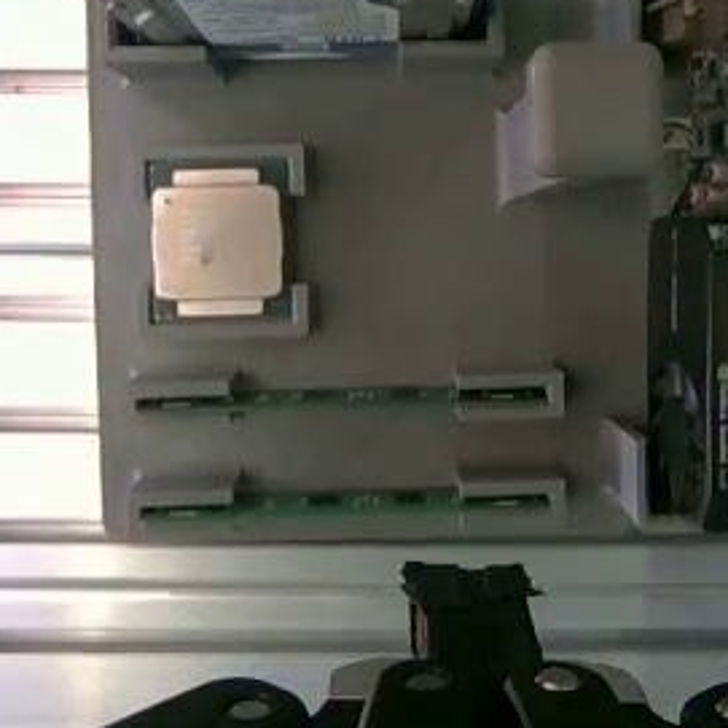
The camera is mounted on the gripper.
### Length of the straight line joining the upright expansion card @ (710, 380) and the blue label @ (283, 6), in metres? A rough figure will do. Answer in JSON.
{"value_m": 0.16}

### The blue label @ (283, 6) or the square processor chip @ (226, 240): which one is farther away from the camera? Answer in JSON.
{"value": "square processor chip"}

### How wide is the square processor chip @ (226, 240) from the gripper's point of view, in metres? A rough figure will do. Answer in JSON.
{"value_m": 0.04}

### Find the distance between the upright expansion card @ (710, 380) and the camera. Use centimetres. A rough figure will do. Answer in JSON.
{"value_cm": 30}

